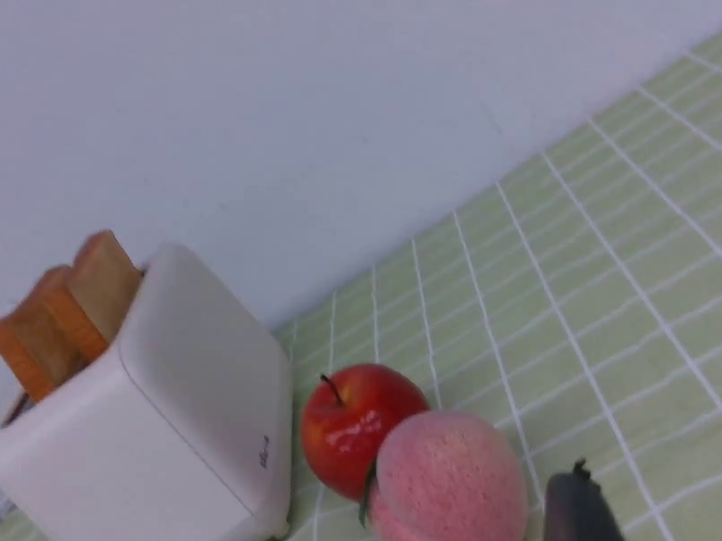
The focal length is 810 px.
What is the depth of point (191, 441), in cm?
47.8
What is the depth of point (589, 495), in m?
0.103
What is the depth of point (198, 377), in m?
0.514
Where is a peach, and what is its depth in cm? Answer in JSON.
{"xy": [447, 496], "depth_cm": 36.5}
